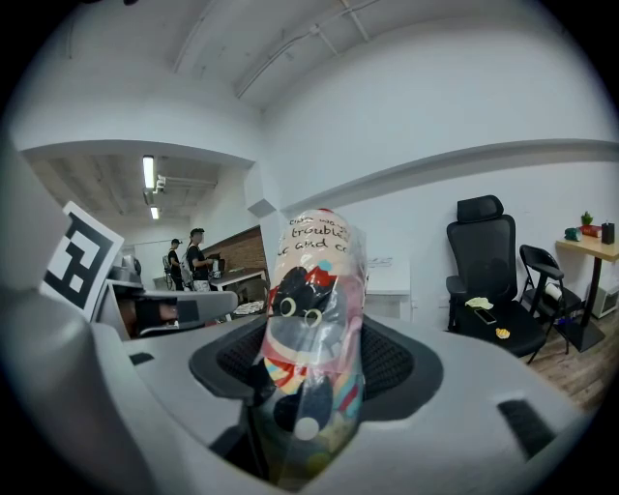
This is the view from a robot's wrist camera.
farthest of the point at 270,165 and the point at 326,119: The point at 270,165.
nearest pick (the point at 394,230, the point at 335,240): The point at 335,240.
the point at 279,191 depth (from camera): 64.1 inches.
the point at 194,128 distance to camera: 39.7 inches.
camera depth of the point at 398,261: 42.1 inches.
